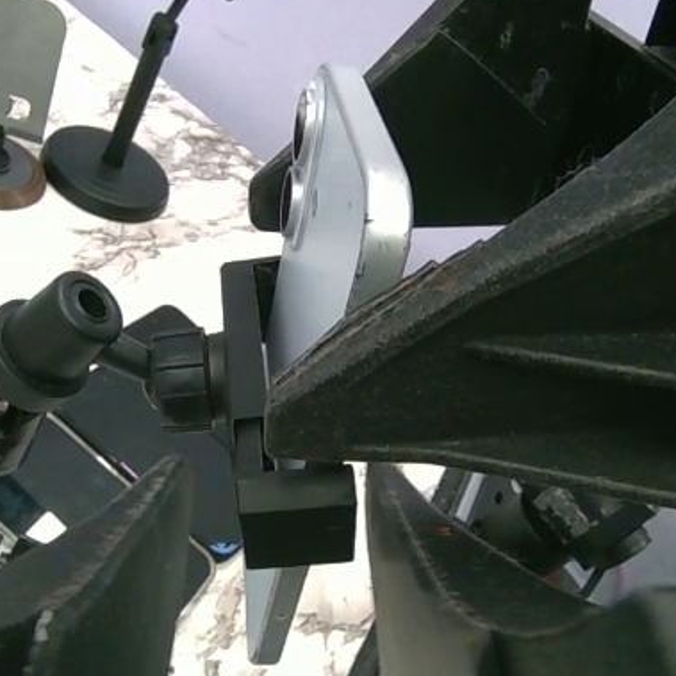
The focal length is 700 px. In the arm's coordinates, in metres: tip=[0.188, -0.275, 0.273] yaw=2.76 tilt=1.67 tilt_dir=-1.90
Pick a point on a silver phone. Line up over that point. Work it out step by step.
Silver phone: at (345, 206)
Going straight down, the gripper lands at: (277, 473)
Offset right in the picture: about -0.017 m, after correcting for the viewing angle (in raw pixels, the point is right of the landing spot)
Offset up in the picture: about 0.007 m
Picture right, in the arm's axes = (cos(yaw), sin(yaw)) = (cos(2.76), sin(2.76)) = (-0.928, 0.372)
Picture up, in the arm's axes = (-sin(yaw), cos(yaw)) = (-0.372, -0.928)
Move = offset right * picture right + offset up * picture up = -0.017 * (-0.928, 0.372) + 0.007 * (-0.372, -0.928) = (0.013, -0.013) m
Goal = tip + move = (0.188, -0.275) + (0.013, -0.013) = (0.201, -0.288) m
Distance to move = sqrt(0.013^2 + (-0.013)^2) = 0.018 m
Lined up to begin with (within 0.02 m)? 0.018 < 0.02, so yes
